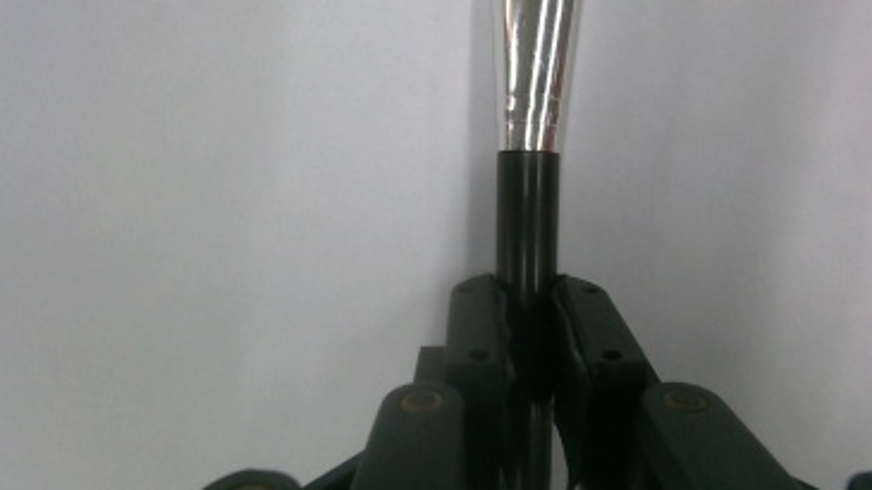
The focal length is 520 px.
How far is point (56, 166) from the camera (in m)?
0.101
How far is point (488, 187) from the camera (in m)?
0.103
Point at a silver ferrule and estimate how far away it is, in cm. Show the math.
Position in the image: (538, 65)
Edge pixels: (500, 74), (567, 76)
Span in the image = √((567 − 500)² + (76 − 74)²) = 67 px
True span ≈ 1.1 cm
Depth = focal length × true span / span in the image = 520 × 1.1 / 67 = 8.5 cm
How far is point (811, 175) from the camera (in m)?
0.104
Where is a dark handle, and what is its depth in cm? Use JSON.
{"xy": [529, 240], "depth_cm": 8.6}
